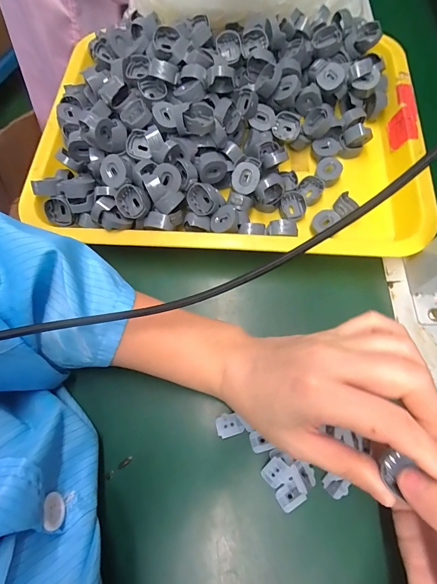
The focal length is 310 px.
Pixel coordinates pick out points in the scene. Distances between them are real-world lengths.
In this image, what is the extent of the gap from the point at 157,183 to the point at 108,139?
2.58 inches

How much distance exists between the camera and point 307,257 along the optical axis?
0.304 meters

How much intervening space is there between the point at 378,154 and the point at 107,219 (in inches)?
11.61

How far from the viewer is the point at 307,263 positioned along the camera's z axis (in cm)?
30.5

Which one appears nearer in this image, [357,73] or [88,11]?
[357,73]

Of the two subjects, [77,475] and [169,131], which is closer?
[77,475]

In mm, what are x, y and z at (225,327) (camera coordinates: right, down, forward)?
(5, 26, 225)

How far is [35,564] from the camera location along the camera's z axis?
0.592 ft

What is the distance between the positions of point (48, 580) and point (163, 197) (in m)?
0.266

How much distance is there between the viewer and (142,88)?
0.985 feet

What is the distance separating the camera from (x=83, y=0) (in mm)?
528

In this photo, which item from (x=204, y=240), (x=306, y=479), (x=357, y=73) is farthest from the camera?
(x=357, y=73)

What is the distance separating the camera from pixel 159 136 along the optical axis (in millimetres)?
278

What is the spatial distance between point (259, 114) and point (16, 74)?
1519 millimetres

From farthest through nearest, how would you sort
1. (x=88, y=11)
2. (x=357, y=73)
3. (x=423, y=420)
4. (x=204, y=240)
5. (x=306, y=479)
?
(x=88, y=11) → (x=357, y=73) → (x=204, y=240) → (x=306, y=479) → (x=423, y=420)

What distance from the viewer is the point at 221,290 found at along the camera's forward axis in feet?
0.667

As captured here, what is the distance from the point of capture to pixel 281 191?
302 mm

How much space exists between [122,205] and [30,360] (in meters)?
0.148

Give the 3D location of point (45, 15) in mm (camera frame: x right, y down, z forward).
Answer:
(-276, -441, 511)

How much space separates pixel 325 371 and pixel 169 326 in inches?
4.31

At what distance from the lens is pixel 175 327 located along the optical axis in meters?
0.221

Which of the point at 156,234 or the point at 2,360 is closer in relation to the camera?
the point at 2,360

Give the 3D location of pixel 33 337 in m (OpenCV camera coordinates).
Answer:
(-0.128, 0.032, 0.222)
